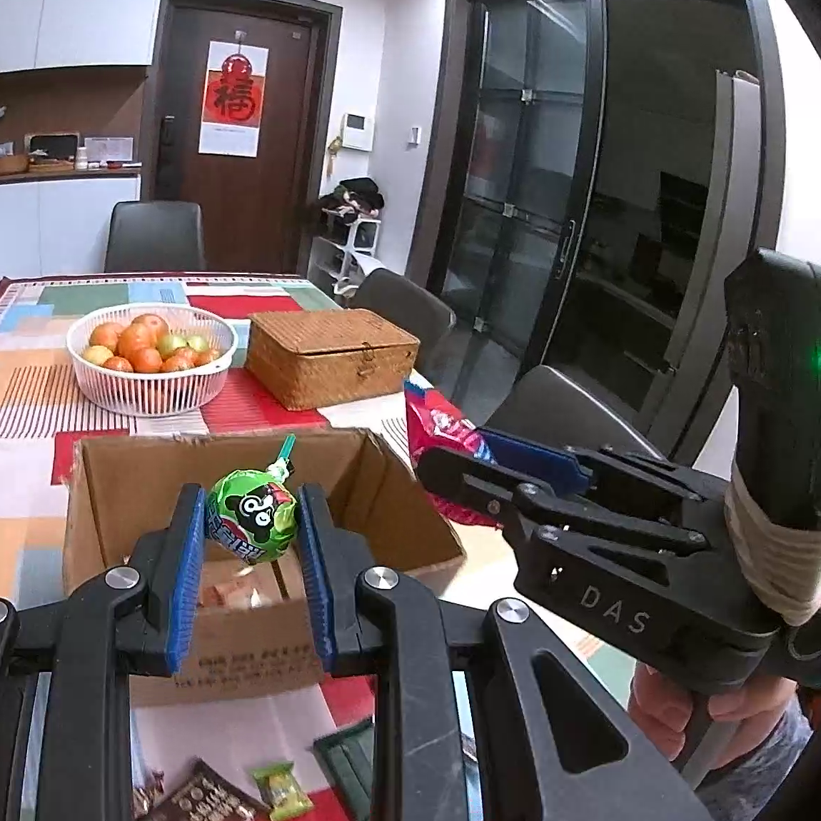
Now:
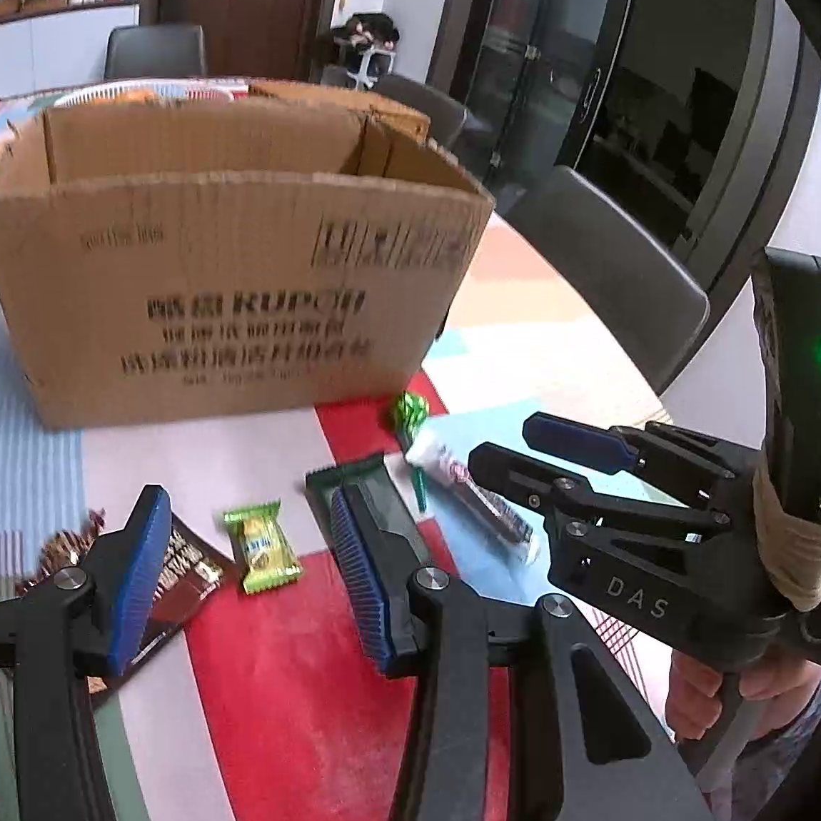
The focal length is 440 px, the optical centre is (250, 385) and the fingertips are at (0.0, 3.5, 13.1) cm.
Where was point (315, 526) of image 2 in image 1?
[321, 774]
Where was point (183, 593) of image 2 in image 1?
out of view
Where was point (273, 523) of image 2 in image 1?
[289, 776]
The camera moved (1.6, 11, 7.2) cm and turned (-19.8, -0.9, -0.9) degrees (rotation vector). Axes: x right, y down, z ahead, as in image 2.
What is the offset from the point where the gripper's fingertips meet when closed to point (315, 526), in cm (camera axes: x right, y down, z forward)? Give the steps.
In image 1: (321, 774)
Lens distortion: too large to triangulate
Depth ~ 22.4 cm
Right of the camera ~ 3.5 cm
Down from the camera ~ 7.5 cm
Offset = (right, down, depth) - fingertips = (3.5, 7.5, 22.4) - (0.0, 3.5, 13.1) = (3.5, 4.0, 9.3) cm
Would closing now pinch that exact spot? no
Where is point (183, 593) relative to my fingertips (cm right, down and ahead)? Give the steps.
In image 1: out of view, so can't triangulate
Depth ~ 18.0 cm
Right of the camera ~ -3.0 cm
Down from the camera ~ 9.4 cm
Offset = (right, down, depth) - fingertips = (-3.0, 9.4, 18.0) - (0.0, 3.5, 13.1) = (-3.0, 5.9, 4.9) cm
Would closing now pinch that exact spot? no
